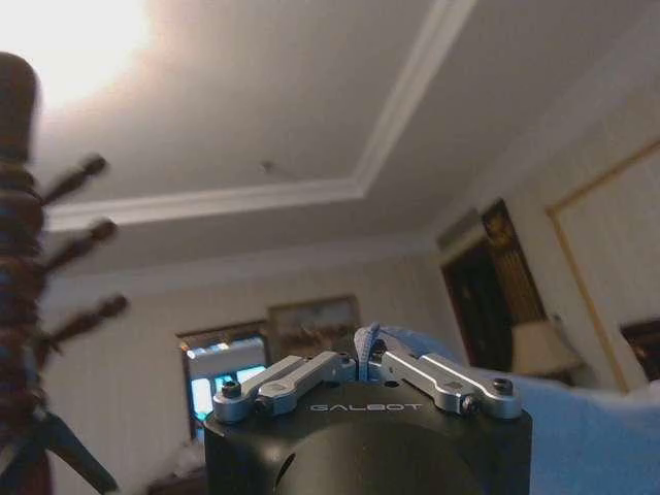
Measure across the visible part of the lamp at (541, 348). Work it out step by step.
Physical span ≈ 33.3 cm
Edges: (514, 348), (571, 348)
Span in the image = 571 - 514 = 57 px
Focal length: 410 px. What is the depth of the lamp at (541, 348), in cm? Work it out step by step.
Distance = focal length × physical span / span in the image = 410 × 33.3 / 57 = 239.5 cm
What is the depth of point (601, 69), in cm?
214.8
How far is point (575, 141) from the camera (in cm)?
239.2
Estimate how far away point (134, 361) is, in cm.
327.4
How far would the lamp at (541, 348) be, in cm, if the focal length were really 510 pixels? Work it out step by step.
Distance = focal length × physical span / span in the image = 510 × 33.3 / 57 = 297.9 cm
